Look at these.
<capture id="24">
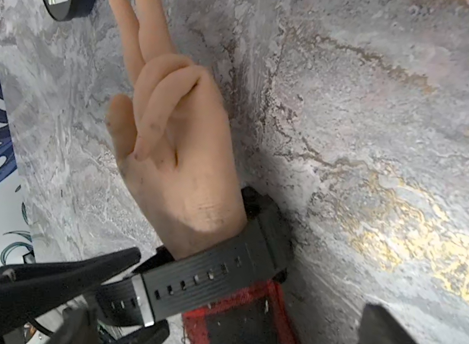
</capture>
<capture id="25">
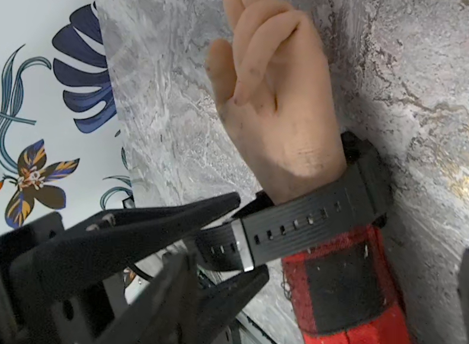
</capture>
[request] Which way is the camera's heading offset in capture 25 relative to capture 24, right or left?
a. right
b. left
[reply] b. left
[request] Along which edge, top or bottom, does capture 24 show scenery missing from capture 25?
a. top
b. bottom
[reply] a. top
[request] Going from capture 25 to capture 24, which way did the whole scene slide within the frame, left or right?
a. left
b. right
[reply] a. left
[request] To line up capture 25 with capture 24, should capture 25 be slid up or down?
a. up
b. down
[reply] b. down
